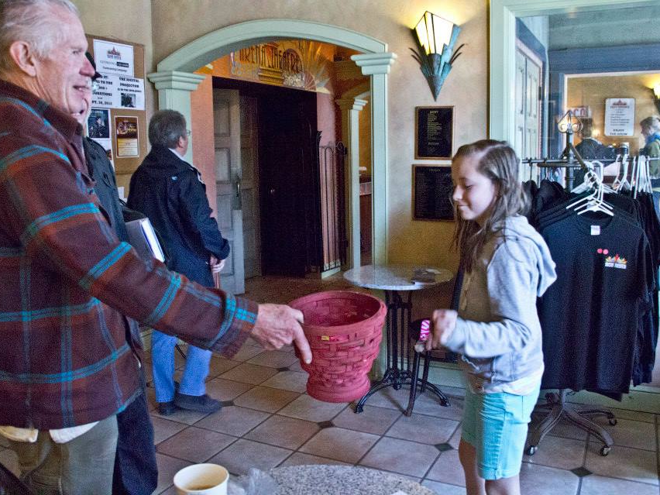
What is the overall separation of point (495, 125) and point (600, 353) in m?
1.41

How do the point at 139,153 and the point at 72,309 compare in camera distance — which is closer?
the point at 72,309

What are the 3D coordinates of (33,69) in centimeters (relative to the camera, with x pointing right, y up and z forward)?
(-61, 37, 129)

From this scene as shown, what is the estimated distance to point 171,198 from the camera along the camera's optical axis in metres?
3.42

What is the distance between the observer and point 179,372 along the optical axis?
441 cm

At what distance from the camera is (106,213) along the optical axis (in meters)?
1.39

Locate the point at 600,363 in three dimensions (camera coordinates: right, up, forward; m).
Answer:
(1.30, -0.56, 3.03)

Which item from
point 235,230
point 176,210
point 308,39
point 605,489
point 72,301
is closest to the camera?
point 72,301

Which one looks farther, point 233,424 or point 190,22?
point 190,22

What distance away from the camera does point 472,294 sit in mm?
1838

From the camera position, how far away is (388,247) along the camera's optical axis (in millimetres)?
4067

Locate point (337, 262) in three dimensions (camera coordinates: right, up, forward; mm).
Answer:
(94, -198, 8071)

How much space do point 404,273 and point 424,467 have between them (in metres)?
1.16

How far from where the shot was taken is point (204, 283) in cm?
354

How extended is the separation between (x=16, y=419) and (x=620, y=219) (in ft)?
8.84

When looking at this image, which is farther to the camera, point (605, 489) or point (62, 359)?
point (605, 489)

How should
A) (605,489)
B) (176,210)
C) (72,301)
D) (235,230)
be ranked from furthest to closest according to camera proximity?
(235,230)
(176,210)
(605,489)
(72,301)

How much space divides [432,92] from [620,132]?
2066mm

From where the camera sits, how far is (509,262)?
68.1 inches

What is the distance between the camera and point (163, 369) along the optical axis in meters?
3.59

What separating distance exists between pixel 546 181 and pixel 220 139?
416 centimetres

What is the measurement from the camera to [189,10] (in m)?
4.53

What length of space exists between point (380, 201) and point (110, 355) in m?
2.84
